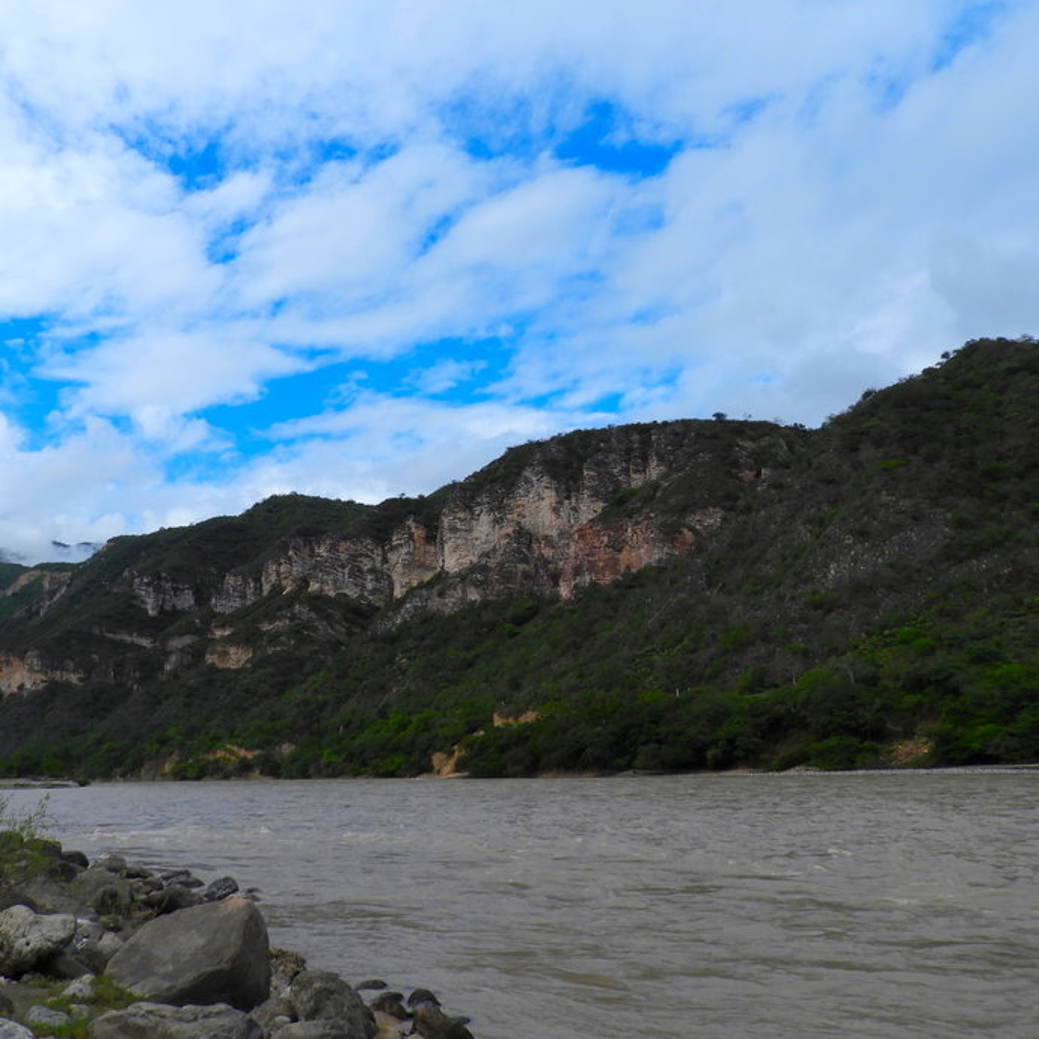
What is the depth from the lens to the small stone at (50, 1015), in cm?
652.7
